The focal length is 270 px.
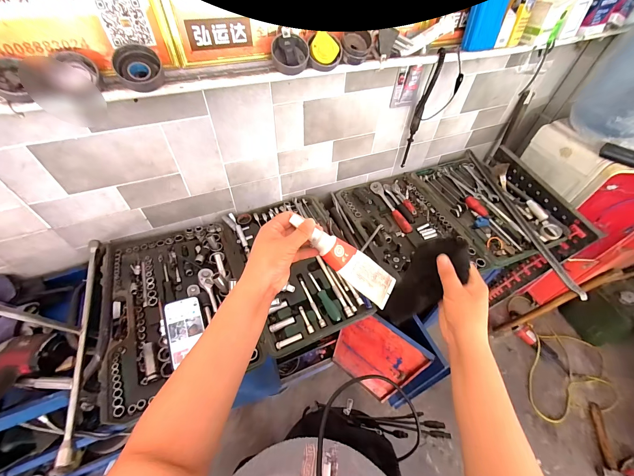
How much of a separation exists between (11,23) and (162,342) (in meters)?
0.61

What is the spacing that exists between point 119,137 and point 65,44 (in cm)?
16.3

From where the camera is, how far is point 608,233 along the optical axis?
1.10m

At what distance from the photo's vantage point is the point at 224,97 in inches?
24.65

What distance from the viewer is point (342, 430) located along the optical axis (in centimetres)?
50.4

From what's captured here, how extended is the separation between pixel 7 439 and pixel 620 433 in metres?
2.23

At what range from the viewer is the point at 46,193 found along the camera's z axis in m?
0.61

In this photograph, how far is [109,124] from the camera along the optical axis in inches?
21.89

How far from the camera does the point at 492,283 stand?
4.277 feet

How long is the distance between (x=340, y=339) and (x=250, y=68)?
3.021 ft

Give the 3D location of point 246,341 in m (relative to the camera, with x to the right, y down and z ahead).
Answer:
(-0.086, 0.126, 0.329)

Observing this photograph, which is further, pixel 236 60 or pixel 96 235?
pixel 96 235

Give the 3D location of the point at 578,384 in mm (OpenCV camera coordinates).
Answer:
(1242, 694, 1282)

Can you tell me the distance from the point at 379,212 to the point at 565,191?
711 millimetres

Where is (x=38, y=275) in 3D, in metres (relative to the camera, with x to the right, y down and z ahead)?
(-0.753, 0.102, 0.728)

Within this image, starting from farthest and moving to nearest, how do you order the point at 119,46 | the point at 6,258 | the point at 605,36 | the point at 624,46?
the point at 605,36 > the point at 624,46 > the point at 6,258 > the point at 119,46

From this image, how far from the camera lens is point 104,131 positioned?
56.4cm

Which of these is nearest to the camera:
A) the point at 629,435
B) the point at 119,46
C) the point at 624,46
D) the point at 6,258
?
the point at 119,46

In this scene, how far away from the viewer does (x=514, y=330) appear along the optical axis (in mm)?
1431

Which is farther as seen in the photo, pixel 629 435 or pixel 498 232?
pixel 629 435

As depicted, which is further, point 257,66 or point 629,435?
point 629,435

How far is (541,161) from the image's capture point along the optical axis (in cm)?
107.7

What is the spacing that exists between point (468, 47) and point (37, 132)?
3.394ft
